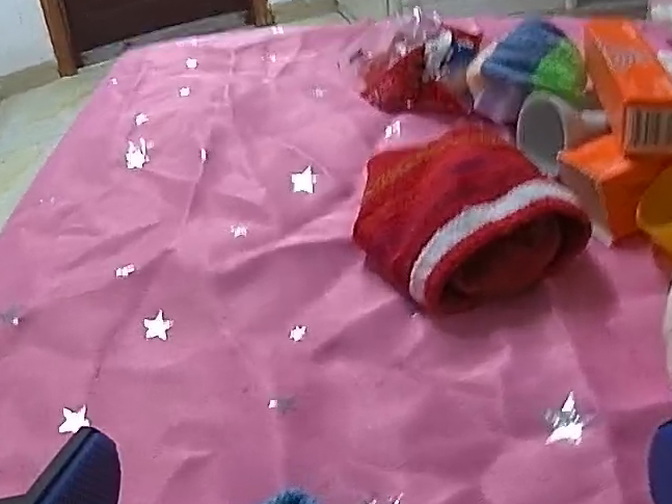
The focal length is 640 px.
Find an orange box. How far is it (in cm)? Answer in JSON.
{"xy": [596, 169], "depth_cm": 21.4}
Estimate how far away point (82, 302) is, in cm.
20.4
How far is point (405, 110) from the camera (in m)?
0.291
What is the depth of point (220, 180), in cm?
25.6
